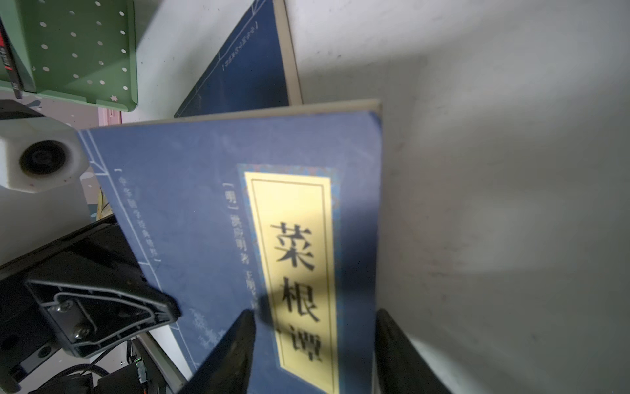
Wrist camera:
Work out whether, in its camera frame, the gripper shifts up or down to point straight at the blue book located at (243, 196).
A. down B. up
B

Before grasping the blue book located at (243, 196), should you move the gripper right?
A. Yes B. No
B

How far must you still advance to be level with the blue book located at (243, 196)? In m, please.
0.006 meters.

